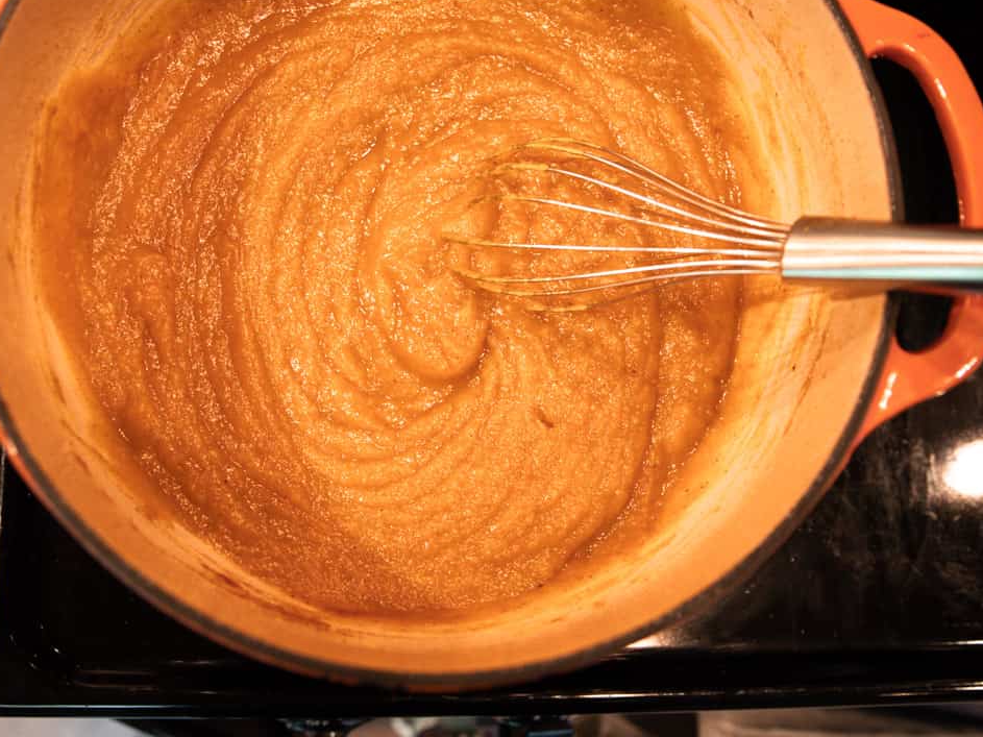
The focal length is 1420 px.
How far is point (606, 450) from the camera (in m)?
0.460
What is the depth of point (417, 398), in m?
0.461
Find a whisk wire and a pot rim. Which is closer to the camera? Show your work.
Whisk wire: pixel (653, 212), depth ≈ 47.5 cm
Pot rim: pixel (249, 639), depth ≈ 37.5 cm
Comparison: 37.5 < 47.5
Closer to the camera: pot rim
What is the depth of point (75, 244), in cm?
45.8
